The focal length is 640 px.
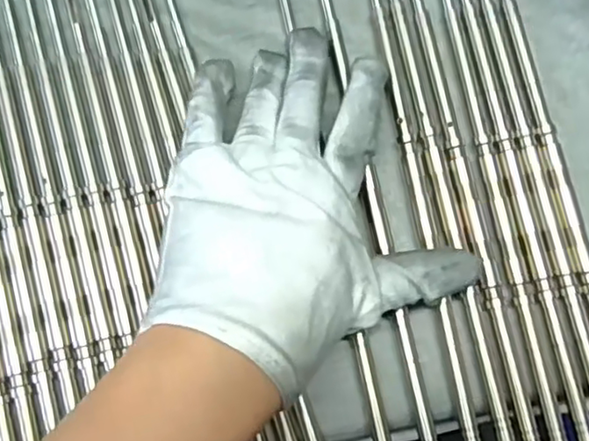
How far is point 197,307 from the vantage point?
0.216 m

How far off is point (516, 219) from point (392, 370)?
88 mm

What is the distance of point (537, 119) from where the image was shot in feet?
1.005

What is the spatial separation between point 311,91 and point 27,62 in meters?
0.135

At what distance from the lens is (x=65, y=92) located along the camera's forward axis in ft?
0.964

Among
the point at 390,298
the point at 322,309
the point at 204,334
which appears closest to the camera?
the point at 204,334

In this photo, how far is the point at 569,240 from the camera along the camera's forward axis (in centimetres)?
29.4

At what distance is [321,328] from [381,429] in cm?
6.4

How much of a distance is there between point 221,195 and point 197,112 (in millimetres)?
47

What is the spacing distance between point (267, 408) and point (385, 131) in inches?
5.83

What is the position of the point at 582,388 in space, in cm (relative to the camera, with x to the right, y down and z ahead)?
(12.4, 7.3, 28.4)

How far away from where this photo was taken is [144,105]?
29.5 centimetres

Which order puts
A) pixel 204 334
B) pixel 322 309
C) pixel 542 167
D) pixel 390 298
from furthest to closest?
pixel 542 167
pixel 390 298
pixel 322 309
pixel 204 334

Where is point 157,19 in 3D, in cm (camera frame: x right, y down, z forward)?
(-6.6, -9.6, 30.6)

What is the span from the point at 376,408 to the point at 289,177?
0.105m

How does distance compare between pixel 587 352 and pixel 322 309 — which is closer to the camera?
pixel 322 309

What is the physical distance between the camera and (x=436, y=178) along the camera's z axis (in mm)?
297

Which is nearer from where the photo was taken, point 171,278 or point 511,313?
point 171,278

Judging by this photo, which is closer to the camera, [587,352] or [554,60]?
[587,352]

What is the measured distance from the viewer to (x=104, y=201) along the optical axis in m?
0.284

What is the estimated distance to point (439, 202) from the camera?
29.5cm

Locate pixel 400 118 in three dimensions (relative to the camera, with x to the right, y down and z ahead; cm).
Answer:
(4.9, -4.7, 30.0)

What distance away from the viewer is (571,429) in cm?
27.9
